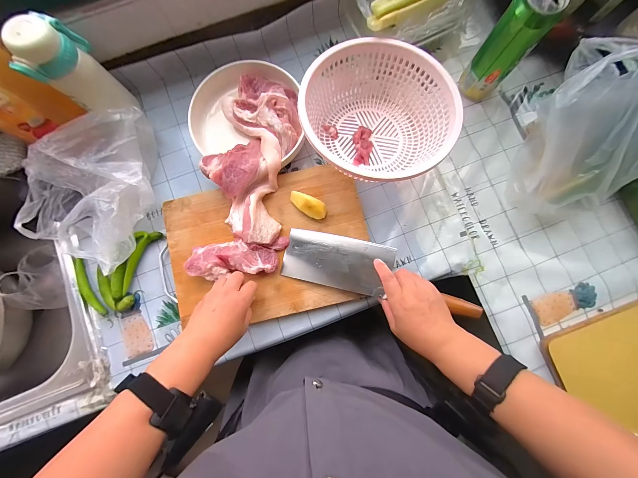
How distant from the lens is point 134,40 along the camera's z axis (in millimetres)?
434

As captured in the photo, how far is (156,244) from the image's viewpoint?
477mm

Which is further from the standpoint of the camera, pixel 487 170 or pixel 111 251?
pixel 487 170

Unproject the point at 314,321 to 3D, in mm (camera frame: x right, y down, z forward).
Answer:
(-8, 142, 458)

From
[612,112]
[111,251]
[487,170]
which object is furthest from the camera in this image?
[487,170]

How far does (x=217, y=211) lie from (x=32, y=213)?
0.311 metres

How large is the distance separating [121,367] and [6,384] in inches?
17.26

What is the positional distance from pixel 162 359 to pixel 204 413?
8.3 cm

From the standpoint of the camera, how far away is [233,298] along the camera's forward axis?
0.370m

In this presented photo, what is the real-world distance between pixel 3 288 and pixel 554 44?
1204 mm

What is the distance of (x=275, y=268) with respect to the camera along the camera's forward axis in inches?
17.09

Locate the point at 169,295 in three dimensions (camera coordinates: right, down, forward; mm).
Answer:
(-258, 98, 464)

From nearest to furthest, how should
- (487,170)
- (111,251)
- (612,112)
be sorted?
(612,112)
(111,251)
(487,170)

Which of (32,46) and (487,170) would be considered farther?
(487,170)

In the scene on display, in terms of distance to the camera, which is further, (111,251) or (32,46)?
(111,251)

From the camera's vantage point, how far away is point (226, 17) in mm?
450

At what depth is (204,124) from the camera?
0.478 meters

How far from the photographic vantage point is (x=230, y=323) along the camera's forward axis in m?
0.357

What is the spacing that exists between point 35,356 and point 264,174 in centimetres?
75.9

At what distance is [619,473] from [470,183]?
39.3cm

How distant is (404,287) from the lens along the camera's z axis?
14.73 inches

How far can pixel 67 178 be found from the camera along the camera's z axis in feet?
1.411

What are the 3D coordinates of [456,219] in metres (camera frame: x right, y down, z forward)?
(0.240, -0.034, 0.468)
